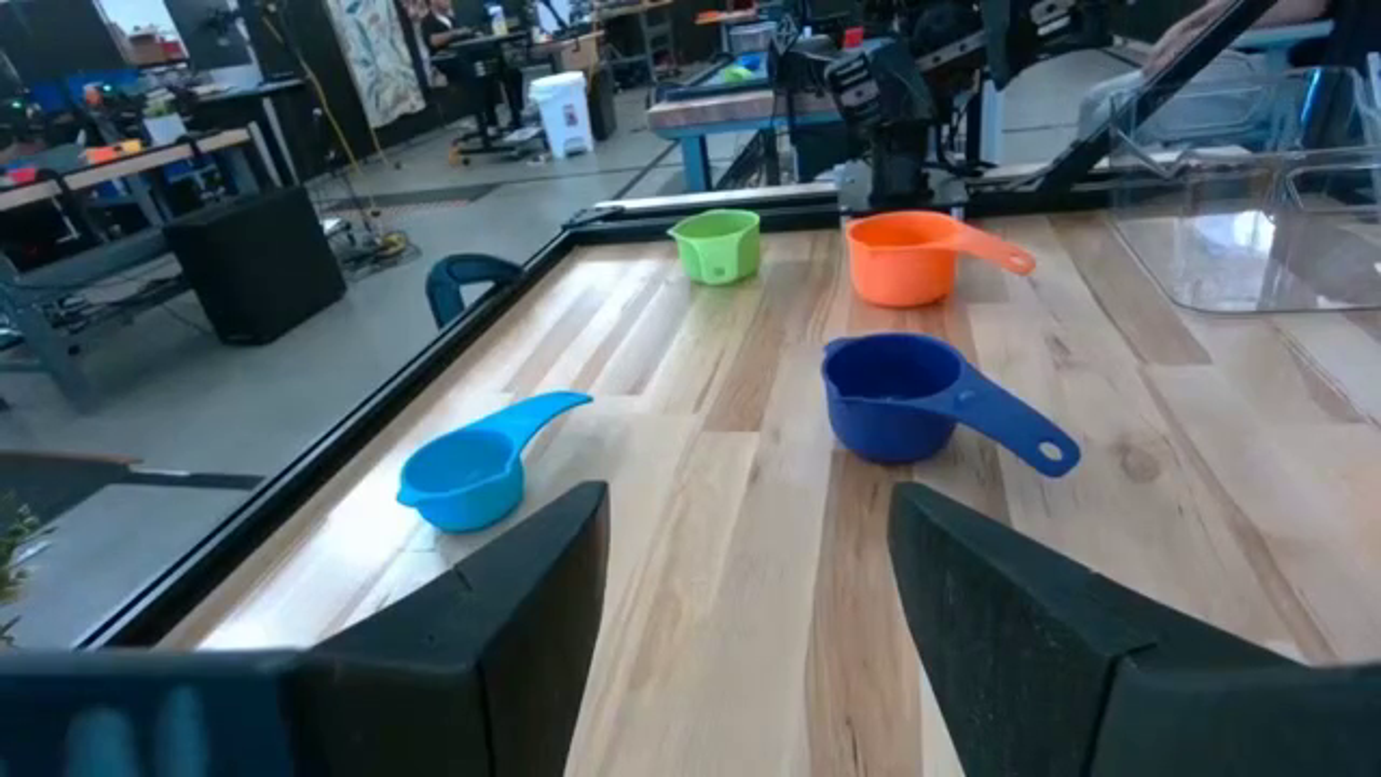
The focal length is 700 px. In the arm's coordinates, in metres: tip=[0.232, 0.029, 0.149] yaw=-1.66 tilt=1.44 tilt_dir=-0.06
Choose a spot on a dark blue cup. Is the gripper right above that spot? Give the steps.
Dark blue cup: pixel (909, 406)
Spot straight below the gripper: below the image
Error right in the image ≈ 0.077 m
Error up in the image ≈ 0.219 m
Image right, in the arm's axes = (cos(yaw), sin(yaw)) = (cos(-1.66), sin(-1.66)) = (-0.089, -0.996)
Image up, in the arm's axes = (-sin(yaw), cos(yaw)) = (0.996, -0.089)
Move = error right * image right + error up * image up = 0.077 * (-0.089, -0.996) + 0.219 * (0.996, -0.089) = (0.211, -0.096) m
Goal = tip + move = (0.232, 0.029) + (0.211, -0.096) = (0.443, -0.067) m
Distance to move = sqrt(0.211^2 + (-0.096)^2) = 0.232 m
Lined up (within 0.02 m)? 0.232 >= 0.02, so no
